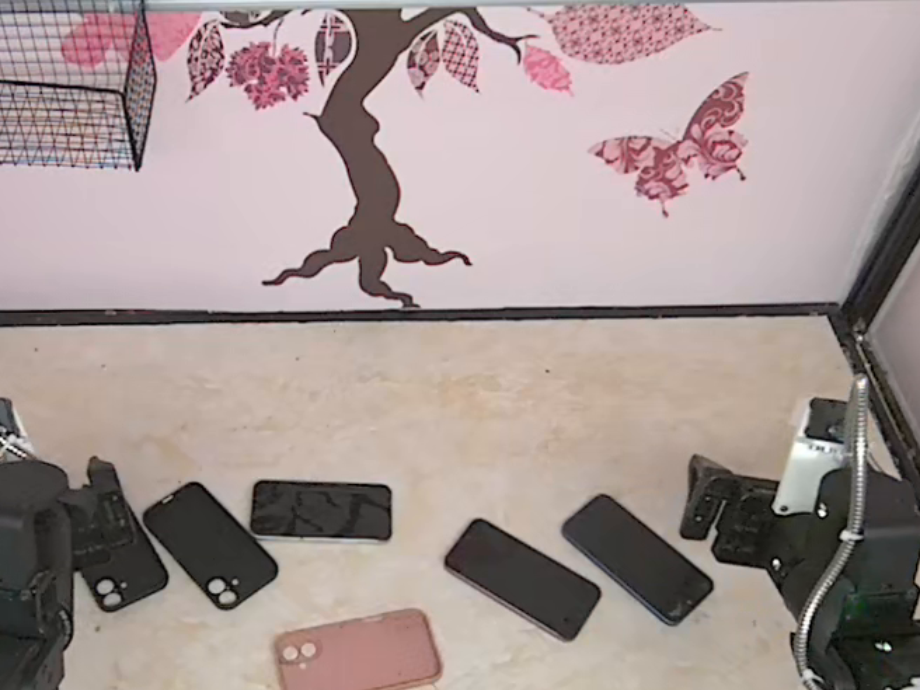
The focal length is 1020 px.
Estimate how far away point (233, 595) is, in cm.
99.5
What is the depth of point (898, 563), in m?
0.643
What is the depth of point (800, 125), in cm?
112.4
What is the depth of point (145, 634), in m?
0.973
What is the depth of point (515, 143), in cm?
112.1
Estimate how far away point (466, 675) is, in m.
0.945
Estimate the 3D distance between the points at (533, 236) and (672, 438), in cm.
29.1
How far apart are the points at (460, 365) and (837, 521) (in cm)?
58.2
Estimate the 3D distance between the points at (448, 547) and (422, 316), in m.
0.348
